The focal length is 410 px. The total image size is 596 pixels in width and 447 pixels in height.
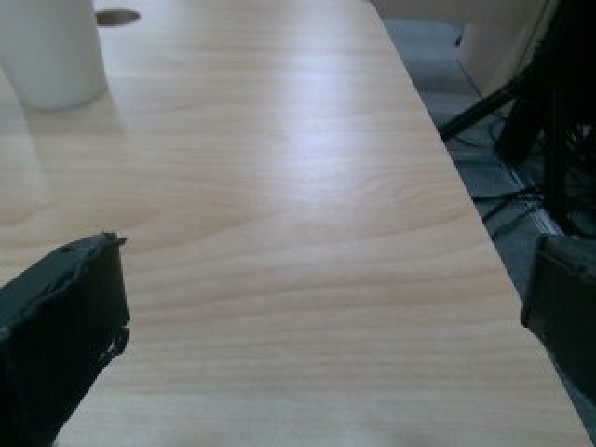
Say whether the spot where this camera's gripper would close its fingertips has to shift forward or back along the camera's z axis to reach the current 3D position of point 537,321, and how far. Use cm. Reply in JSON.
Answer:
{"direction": "back", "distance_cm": 2.9}

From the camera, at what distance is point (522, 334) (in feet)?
0.479

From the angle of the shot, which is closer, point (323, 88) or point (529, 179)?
point (323, 88)

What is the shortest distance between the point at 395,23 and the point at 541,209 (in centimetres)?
164.7

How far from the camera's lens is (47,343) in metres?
0.060

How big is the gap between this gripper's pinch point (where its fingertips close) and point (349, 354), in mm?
45

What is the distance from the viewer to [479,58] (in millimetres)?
1780

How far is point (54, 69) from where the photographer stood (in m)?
0.226

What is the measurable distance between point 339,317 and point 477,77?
6.421 ft

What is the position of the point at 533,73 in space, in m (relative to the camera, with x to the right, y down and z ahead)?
(0.687, -0.438, 1.188)

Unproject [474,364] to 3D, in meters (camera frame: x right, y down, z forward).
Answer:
(0.059, 0.047, 0.136)

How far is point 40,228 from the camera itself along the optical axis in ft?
0.557

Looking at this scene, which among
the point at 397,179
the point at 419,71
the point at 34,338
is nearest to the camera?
the point at 34,338

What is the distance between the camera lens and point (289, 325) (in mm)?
143

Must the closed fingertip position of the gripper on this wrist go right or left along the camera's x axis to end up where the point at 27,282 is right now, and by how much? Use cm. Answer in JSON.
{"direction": "left", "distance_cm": 5.0}

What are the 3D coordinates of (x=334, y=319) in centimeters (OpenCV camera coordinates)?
(1.3, 3.4, 14.5)

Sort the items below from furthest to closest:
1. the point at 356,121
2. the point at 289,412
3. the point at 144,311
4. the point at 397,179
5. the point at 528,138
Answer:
the point at 528,138
the point at 356,121
the point at 397,179
the point at 144,311
the point at 289,412

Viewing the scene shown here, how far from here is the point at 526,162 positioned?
4.679 ft

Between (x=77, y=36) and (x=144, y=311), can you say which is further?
(x=77, y=36)

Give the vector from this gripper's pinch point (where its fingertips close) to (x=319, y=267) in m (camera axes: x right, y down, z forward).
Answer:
(0.002, 0.011, 0.050)

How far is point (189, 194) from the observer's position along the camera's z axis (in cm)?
19.1

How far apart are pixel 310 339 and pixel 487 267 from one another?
82 millimetres

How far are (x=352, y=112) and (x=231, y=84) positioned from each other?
8.6 cm

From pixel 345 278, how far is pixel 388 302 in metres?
0.019

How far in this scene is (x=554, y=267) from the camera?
79 mm

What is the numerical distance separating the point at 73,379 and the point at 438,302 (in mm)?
125
